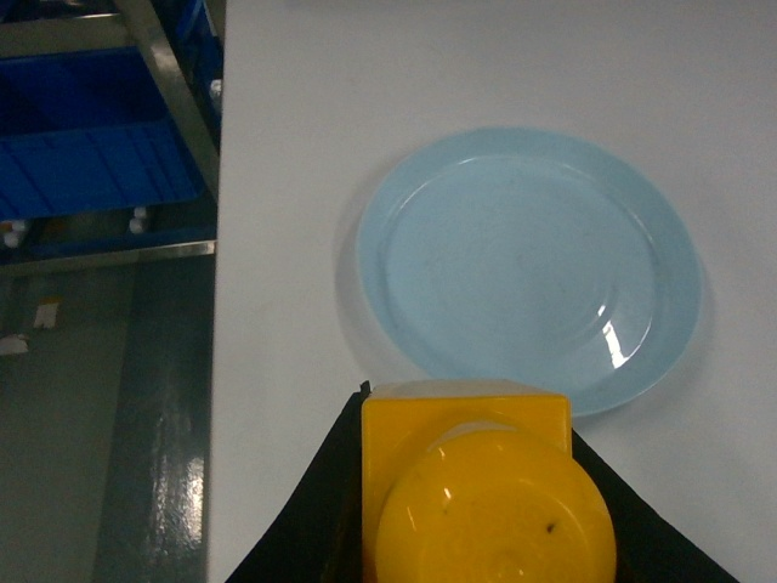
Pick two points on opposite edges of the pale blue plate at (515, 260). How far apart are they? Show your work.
Physical size ~ 19.0 cm
Edge pixels: (362, 219), (700, 310)
Size in the image = sqrt((700 - 362)**2 + (310 - 219)**2) = 350 px
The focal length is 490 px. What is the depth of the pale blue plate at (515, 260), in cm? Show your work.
Distance from the camera = focal length * physical size / size in the image = 490 * 19.0 / 350 = 26.6 cm
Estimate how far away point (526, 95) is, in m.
0.353
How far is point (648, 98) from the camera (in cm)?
35.2
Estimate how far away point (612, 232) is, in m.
0.287
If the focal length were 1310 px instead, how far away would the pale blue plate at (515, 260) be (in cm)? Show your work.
Distance from the camera = focal length * physical size / size in the image = 1310 * 19.0 / 350 = 71.1 cm
